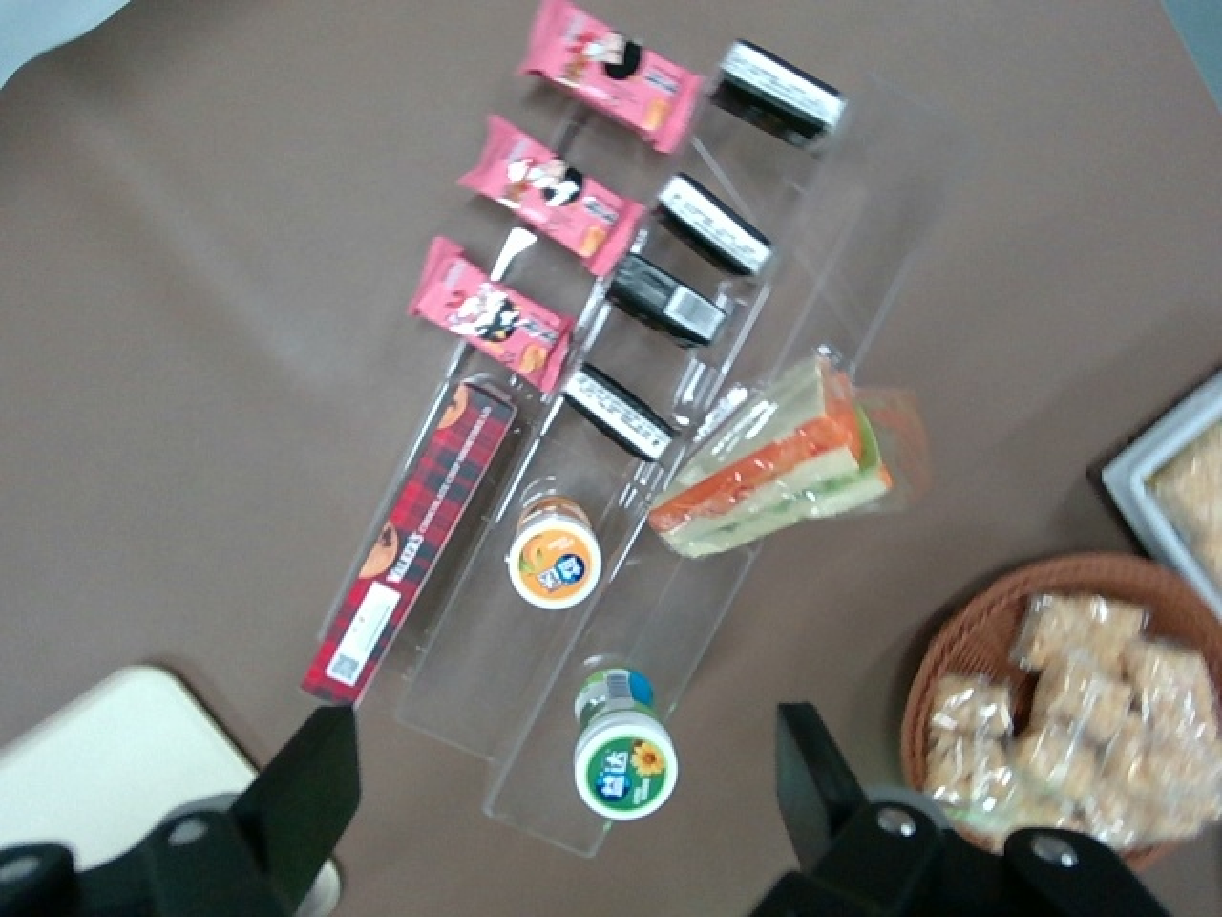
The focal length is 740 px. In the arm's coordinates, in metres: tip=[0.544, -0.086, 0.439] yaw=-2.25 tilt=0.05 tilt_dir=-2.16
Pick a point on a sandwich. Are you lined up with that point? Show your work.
Sandwich: at (781, 465)
Going straight down, the gripper lands at: (584, 460)
Error right in the image ≈ 0.102 m
Error up in the image ≈ 0.020 m
Image right, in the arm's axes = (cos(yaw), sin(yaw)) = (cos(-2.25), sin(-2.25)) = (-0.628, -0.778)
Image up, in the arm's axes = (-sin(yaw), cos(yaw)) = (0.778, -0.628)
Move = error right * image right + error up * image up = 0.102 * (-0.628, -0.778) + 0.020 * (0.778, -0.628) = (-0.048, -0.092) m
New position = tip + move = (0.544, -0.086) + (-0.048, -0.092) = (0.496, -0.178) m
Length of the move = sqrt((-0.048)^2 + (-0.092)^2) = 0.104 m
Lined up (within 0.02 m)? 0.104 >= 0.02, so no
